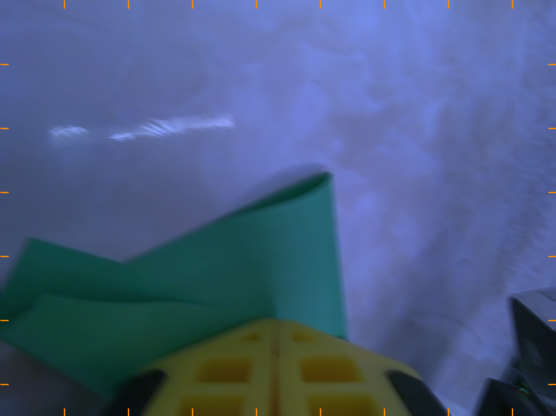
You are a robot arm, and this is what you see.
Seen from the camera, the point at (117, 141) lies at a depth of 5.6 centimeters.
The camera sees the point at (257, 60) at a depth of 7.3 centimeters.
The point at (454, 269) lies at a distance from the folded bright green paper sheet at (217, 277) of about 16.2 centimeters.
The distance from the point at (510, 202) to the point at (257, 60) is 24.8 centimeters.
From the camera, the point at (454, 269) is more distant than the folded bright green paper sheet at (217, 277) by 11.5 centimeters.
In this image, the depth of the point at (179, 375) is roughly 6.2 centimeters.
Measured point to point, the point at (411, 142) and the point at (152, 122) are 10.0 centimeters apart.
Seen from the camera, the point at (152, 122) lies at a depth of 6.0 centimeters.
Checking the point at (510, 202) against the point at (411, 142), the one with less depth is the point at (411, 142).
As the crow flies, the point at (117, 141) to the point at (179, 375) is 4.3 centimeters.
